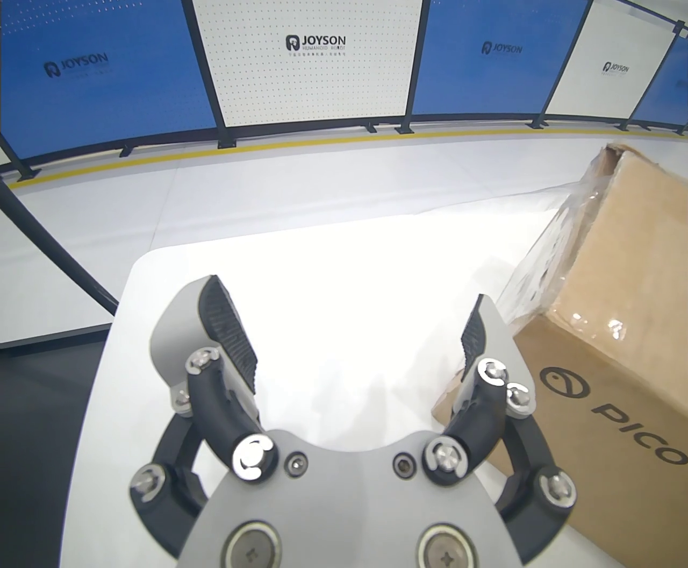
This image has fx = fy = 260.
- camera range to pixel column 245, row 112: 188 cm
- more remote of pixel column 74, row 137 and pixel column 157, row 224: pixel column 74, row 137
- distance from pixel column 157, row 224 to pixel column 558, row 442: 177 cm
